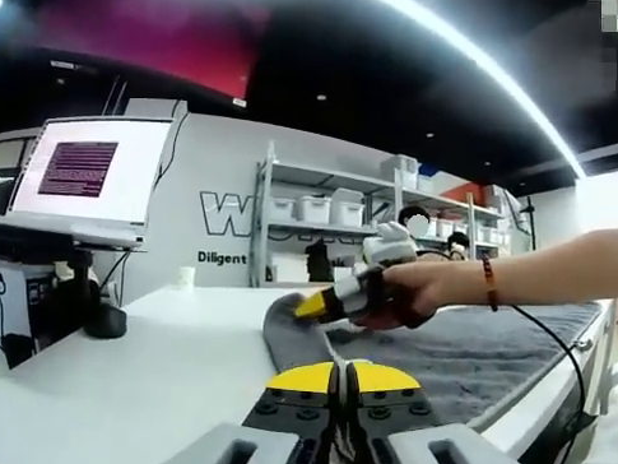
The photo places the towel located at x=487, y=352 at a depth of 0.2 meters.
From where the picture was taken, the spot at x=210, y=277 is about 2.7 meters away.
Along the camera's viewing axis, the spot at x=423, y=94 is 2.6 meters out.
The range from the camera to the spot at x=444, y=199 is 3.3 meters.
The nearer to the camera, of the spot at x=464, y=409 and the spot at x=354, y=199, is the spot at x=464, y=409.
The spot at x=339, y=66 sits 2.3 meters from the camera.
